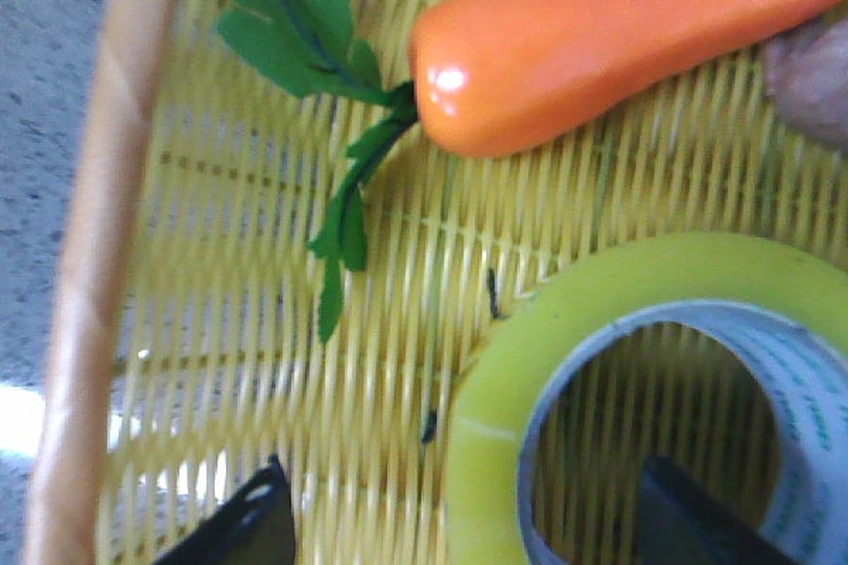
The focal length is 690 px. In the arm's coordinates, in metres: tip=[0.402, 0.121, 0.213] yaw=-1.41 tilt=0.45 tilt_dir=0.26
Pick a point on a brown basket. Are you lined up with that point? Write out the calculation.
Brown basket: pixel (187, 332)
Where the gripper would land: (468, 485)
Offset right in the picture ≈ -0.066 m
Offset up in the picture ≈ 0.036 m
Picture right, in the arm's axes = (cos(yaw), sin(yaw)) = (cos(-1.41), sin(-1.41)) = (0.160, -0.987)
Picture up, in the arm's axes = (-sin(yaw), cos(yaw)) = (0.987, 0.160)
Move = offset right * picture right + offset up * picture up = -0.066 * (0.160, -0.987) + 0.036 * (0.987, 0.160) = (0.025, 0.071) m
New position = tip + move = (0.402, 0.121) + (0.025, 0.071) = (0.427, 0.192) m
Length of the move = sqrt(0.025^2 + 0.071^2) = 0.075 m
Lined up (within 0.02 m)? 0.075 >= 0.02, so no
